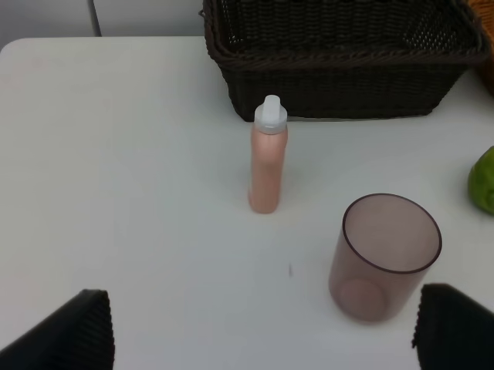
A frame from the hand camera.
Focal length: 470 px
(1) Left/right offset of the green fruit with respect to the end effector? Tell me briefly.
Solution: Best guess: 9 inches to the right.
(2) Left/right offset of the dark brown basket at (336, 58) with respect to the end effector? Tell me briefly.
Solution: Best guess: 3 inches to the right.
(3) Left/right offset of the mauve cup with respect to the end effector? Tell me briefly.
Solution: Best guess: 4 inches to the right.
(4) What's the distance between the gripper's fingertips and the pink white-capped bottle? Answer in a sentence.
Solution: Distance is 11 inches.
(5) quick one: wrist camera frame, up or down for the fingers to point at the dark brown basket at (336, 58)
Tell me briefly.
Solution: Up, as the camera sees it.
